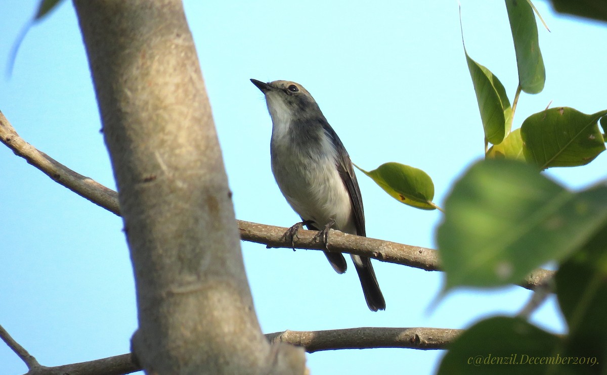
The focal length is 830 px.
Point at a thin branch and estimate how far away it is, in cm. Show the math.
Location: (361, 249)
Opposite edges: (240, 227), (549, 276)
Apparent size = √((549 − 240)² + (276 − 227)²) = 313 px
Real size ≈ 17.3 cm
Distance from the camera = focal length × real size / apparent size = 830 × 17.3 / 313 = 45.9 cm
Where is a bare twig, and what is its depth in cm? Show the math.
Location: (367, 338)
Opposite edges: (267, 338), (462, 330)
Apparent size = √((462 − 267)² + (338 − 330)²) = 195 px
Real size ≈ 10.0 cm
Distance from the camera = focal length × real size / apparent size = 830 × 10.0 / 195 = 42.6 cm
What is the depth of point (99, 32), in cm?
29.5
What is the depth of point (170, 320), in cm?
28.5
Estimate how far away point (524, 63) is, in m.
0.41
